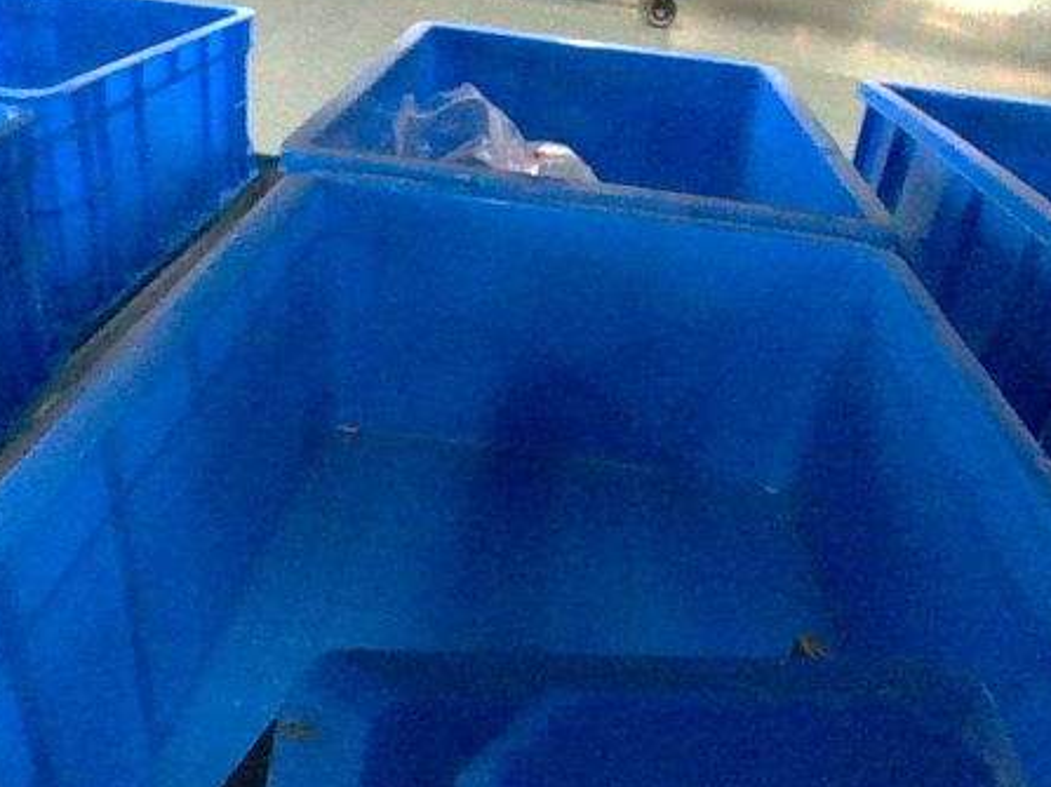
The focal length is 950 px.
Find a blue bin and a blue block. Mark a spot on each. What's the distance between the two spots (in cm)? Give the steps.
Blue bin: pixel (732, 170), depth ≈ 90.9 cm
Blue block: pixel (276, 527), depth ≈ 50.4 cm
Gap in the image plane ≈ 47.4 cm
Depth gap = 90.9 - 50.4 = 40.5 cm
Total distance = √(gap in the image plane² + depth gap²) = √(47.4² + 40.5²) = 62.3 cm
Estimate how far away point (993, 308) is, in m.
0.61
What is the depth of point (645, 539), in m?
0.54
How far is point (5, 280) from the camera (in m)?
0.55
